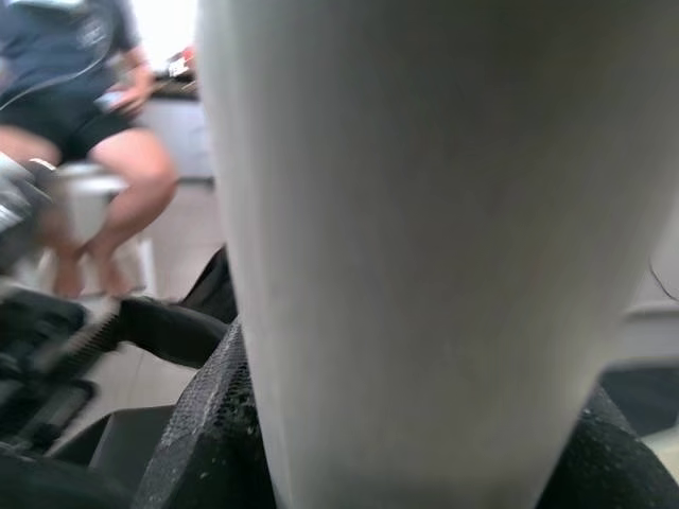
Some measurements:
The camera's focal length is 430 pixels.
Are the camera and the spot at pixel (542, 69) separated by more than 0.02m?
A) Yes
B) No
A) Yes
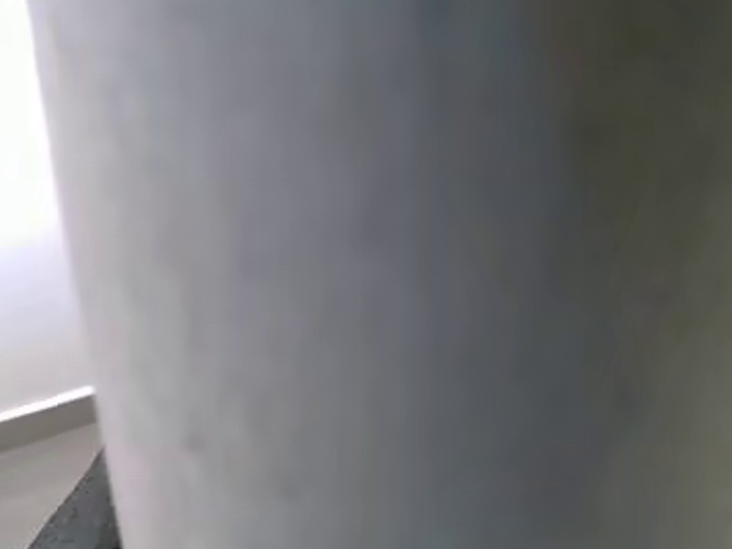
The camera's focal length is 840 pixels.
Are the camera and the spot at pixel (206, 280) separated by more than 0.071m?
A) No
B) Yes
A) No
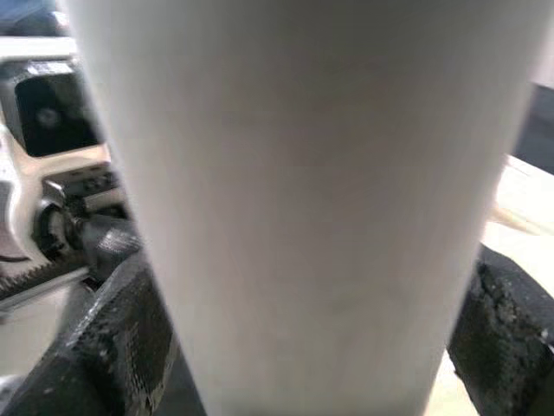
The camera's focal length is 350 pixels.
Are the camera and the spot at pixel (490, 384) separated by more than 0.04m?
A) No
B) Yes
B) Yes
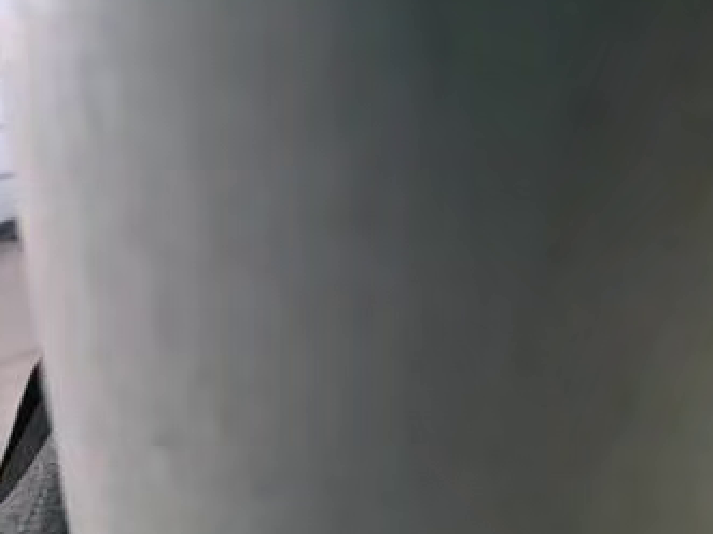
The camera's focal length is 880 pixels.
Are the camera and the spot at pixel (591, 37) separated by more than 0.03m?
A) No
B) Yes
B) Yes
